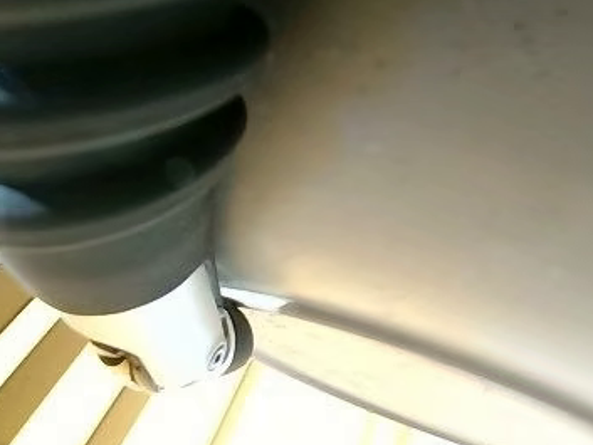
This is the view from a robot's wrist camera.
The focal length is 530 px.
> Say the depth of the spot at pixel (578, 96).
9.8cm
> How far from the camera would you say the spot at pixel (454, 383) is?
15.5cm
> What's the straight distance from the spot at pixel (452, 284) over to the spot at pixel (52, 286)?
8.0cm
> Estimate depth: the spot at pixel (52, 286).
9.4cm
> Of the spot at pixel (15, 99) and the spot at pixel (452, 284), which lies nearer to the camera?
The spot at pixel (15, 99)
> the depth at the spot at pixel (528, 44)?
8.3cm
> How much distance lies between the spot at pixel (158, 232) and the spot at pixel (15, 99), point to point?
3.0cm
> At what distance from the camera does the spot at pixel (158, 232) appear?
8.9cm
